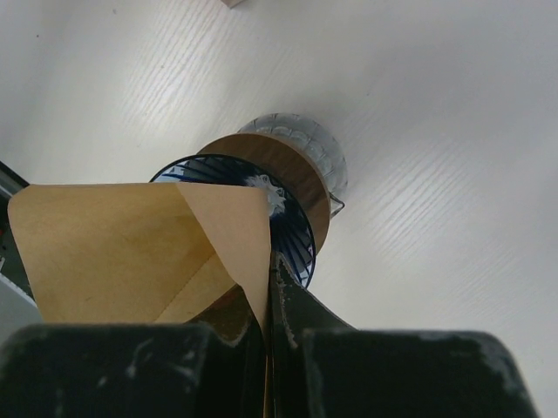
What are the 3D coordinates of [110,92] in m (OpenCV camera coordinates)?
(-0.162, -0.114, 0.325)

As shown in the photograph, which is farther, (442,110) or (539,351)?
(539,351)

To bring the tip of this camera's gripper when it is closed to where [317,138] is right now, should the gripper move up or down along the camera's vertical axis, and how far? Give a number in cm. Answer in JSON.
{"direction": "up", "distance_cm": 7.8}

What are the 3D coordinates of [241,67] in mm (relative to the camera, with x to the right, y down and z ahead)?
(-32, -123, 290)

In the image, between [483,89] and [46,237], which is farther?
[483,89]

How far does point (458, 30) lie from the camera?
248 millimetres

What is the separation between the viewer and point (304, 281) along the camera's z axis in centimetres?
17.2

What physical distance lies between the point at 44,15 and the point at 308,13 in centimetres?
24.7

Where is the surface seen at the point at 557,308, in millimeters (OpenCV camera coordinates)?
(248, 86, 301)

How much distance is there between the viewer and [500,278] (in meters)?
0.303

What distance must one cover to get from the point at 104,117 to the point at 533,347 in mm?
469

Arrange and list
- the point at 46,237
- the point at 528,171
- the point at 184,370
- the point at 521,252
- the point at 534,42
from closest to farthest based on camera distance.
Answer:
1. the point at 184,370
2. the point at 46,237
3. the point at 534,42
4. the point at 528,171
5. the point at 521,252

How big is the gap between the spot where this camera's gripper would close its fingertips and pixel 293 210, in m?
0.025

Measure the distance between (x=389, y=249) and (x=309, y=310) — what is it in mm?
252

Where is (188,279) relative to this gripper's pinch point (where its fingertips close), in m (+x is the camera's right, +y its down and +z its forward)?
(-0.034, 0.008, -0.005)

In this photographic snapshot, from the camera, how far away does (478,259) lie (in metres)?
0.302

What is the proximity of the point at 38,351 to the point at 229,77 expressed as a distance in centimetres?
29.5

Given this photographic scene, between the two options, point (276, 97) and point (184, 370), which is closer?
point (184, 370)

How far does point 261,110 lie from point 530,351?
1.107 feet

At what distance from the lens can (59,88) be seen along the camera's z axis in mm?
336

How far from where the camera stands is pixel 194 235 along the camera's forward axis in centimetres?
14.4

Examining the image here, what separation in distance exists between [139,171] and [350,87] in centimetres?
22.1

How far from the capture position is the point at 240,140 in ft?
0.653

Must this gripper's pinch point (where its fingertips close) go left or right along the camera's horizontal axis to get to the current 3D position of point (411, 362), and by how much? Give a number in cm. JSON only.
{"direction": "right", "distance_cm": 1.6}

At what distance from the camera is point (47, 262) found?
12.9cm

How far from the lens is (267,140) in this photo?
198 millimetres

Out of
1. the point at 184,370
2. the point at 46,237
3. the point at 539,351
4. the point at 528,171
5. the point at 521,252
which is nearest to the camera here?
the point at 184,370
